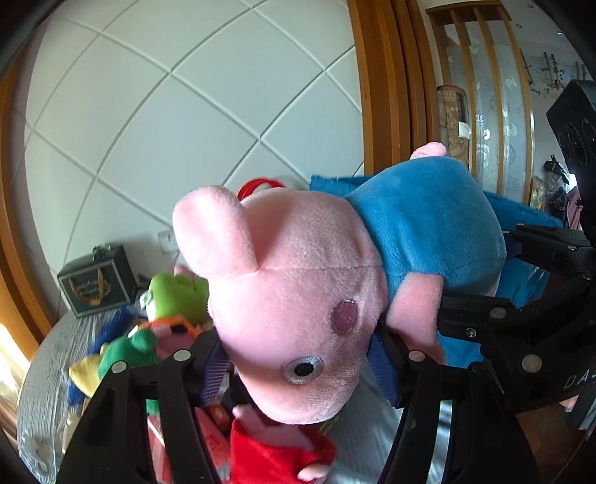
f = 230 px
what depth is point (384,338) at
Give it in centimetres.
8.7 centimetres

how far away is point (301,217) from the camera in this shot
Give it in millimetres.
85 millimetres

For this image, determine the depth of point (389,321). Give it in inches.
3.7 inches

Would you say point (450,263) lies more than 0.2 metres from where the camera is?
no

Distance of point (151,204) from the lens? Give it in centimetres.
65.9 centimetres

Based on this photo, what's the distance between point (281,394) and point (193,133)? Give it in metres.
0.795 metres

